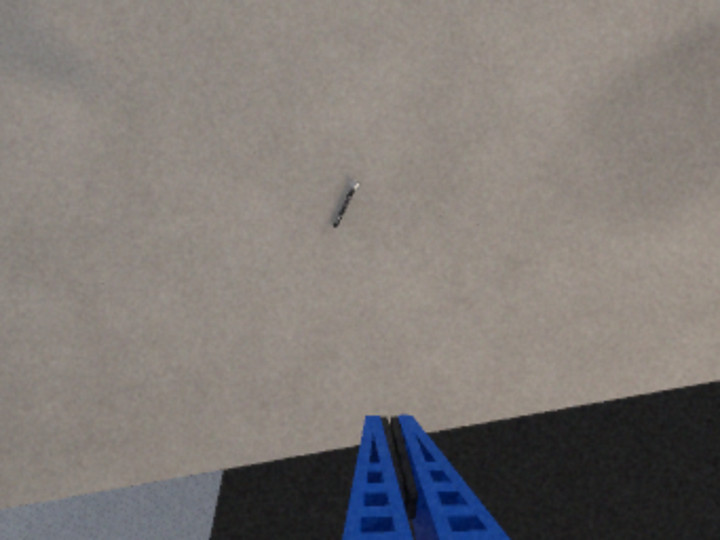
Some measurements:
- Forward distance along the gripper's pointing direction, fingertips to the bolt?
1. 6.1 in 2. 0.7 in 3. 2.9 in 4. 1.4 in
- 1
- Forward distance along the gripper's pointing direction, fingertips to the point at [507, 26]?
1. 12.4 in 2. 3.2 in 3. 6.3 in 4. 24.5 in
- 3
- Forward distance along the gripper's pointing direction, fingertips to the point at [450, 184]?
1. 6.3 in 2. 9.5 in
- 1
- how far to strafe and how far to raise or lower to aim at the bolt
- Left 0.0 in, then up 0.5 in.
